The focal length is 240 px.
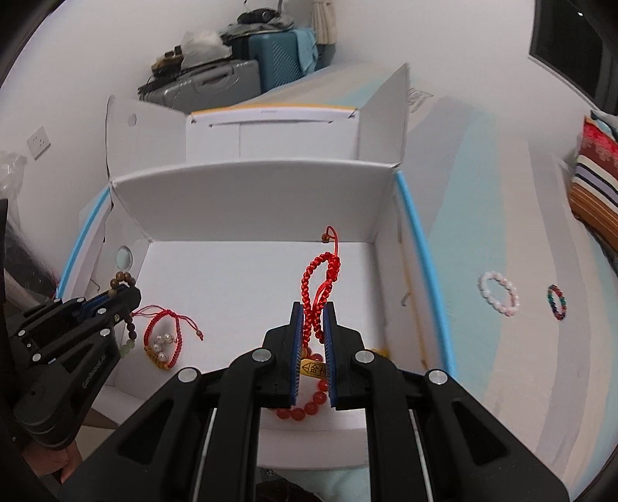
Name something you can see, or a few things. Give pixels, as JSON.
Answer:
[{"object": "red braided cord bracelet", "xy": [319, 282]}, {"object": "dark multicoloured bracelet", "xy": [557, 302]}, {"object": "pink-white bead bracelet", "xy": [498, 294]}]

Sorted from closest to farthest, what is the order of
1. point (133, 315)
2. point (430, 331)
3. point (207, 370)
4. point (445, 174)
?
point (430, 331) < point (207, 370) < point (133, 315) < point (445, 174)

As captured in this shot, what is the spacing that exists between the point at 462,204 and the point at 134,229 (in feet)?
1.799

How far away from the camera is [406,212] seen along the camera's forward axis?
0.615ft

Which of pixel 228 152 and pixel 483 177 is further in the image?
pixel 483 177

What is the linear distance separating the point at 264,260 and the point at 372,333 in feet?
0.504

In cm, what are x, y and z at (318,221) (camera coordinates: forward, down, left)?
(27.5, -3.5, -0.3)

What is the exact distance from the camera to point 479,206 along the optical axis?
1.268ft

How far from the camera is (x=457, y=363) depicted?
0.695 feet

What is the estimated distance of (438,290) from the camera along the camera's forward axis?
0.143 metres

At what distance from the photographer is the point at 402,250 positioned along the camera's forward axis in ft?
0.651

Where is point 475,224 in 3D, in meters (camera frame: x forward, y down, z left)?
(0.351, -0.048, -0.282)

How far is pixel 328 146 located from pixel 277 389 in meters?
0.424

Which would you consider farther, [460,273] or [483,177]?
[483,177]

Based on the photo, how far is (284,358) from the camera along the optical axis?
7.7cm

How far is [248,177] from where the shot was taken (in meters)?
0.221

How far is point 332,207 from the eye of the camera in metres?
0.255

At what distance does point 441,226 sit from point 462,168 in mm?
263
